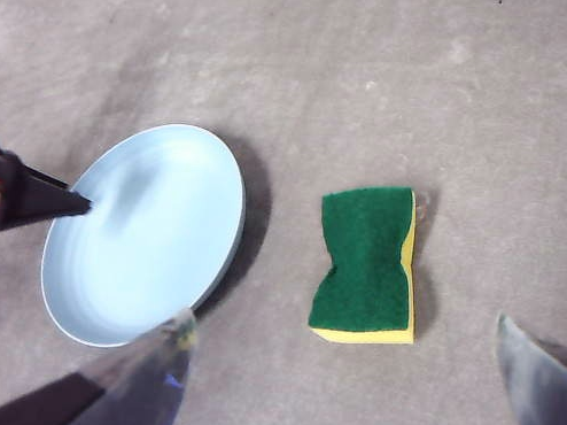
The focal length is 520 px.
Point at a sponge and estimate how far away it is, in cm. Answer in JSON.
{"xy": [364, 299], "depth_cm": 32.5}
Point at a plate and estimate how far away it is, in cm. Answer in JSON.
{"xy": [152, 249], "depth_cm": 44.3}
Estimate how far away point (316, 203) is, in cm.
41.2
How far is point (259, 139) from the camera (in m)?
0.46
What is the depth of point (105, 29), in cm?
62.0
